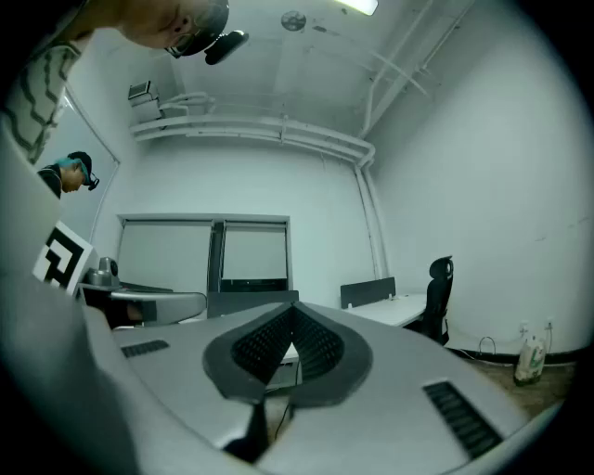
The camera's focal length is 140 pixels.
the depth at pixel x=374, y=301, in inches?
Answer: 53.3 in
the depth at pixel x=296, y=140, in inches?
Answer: 64.3 in
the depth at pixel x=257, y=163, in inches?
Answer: 65.1 in
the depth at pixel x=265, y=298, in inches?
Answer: 44.9 in
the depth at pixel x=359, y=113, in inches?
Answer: 70.8 in
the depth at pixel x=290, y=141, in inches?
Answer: 65.4 in
